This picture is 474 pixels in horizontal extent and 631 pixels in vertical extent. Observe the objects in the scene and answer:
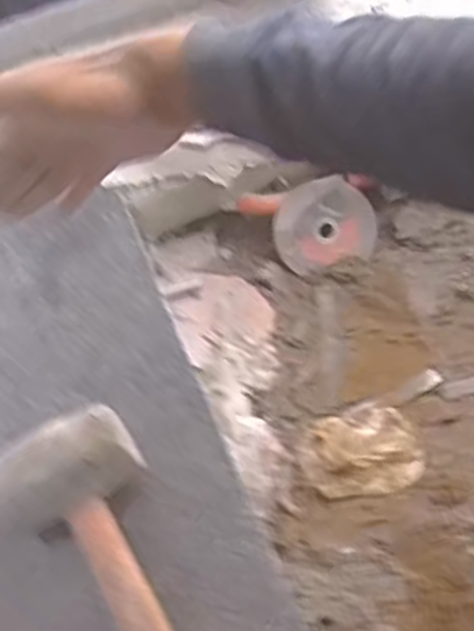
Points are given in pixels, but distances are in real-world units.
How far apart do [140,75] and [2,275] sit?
31.9cm

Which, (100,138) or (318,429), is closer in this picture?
(100,138)

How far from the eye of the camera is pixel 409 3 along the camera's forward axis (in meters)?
0.806

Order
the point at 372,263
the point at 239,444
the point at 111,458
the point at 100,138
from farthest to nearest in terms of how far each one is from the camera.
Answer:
the point at 372,263 → the point at 239,444 → the point at 111,458 → the point at 100,138

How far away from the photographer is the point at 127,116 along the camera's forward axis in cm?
45.5

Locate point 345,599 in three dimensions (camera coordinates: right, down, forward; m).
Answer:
(0.095, 0.249, 0.697)

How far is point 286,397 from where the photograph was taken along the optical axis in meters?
0.795

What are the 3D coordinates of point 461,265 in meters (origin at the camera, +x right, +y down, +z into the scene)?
(0.233, -0.052, 0.820)

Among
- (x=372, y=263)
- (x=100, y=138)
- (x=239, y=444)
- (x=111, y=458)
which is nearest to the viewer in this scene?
(x=100, y=138)

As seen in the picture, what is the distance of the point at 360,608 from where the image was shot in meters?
0.690

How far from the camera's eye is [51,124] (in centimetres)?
45.7

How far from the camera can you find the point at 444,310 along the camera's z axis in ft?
2.666

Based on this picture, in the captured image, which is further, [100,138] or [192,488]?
[192,488]

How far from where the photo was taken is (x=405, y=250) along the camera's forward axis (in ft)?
2.717

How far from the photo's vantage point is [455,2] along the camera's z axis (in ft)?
2.664

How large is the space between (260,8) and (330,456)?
17.83 inches

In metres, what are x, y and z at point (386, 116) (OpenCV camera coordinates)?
(0.073, -0.096, 0.388)

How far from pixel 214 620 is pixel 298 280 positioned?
0.372 m

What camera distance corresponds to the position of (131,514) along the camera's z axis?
1.984ft

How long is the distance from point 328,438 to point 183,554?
0.731ft

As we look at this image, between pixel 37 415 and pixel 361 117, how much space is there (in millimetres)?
378

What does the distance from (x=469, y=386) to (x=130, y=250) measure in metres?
0.354
